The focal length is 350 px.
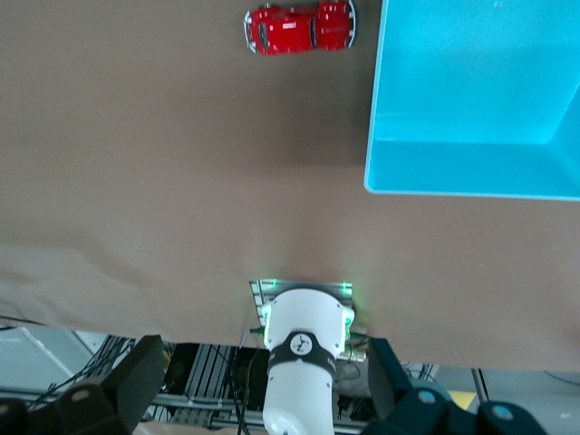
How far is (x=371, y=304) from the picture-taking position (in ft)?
2.246

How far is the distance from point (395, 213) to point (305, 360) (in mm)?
277

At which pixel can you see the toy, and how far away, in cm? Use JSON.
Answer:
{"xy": [300, 27], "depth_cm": 34.6}

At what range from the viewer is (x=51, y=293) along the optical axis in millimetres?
795

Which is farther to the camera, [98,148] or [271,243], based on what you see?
[271,243]

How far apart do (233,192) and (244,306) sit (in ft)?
0.998

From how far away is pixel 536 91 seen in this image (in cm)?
39.2

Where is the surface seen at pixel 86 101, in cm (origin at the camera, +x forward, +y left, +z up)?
(46.3, 27.4, 15.7)

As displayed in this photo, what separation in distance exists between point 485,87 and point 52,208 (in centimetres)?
68.7

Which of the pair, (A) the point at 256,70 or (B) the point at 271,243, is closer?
(A) the point at 256,70

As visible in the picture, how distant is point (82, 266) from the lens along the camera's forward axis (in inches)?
28.01

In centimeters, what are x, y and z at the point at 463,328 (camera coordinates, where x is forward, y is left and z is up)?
(70.5, -34.7, -22.2)

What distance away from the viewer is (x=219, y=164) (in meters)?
0.507

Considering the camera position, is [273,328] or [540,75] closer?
[540,75]

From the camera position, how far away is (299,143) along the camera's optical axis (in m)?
0.470

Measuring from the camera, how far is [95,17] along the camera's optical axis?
1.288 ft

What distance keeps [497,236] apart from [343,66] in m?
0.356

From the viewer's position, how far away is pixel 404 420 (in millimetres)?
94
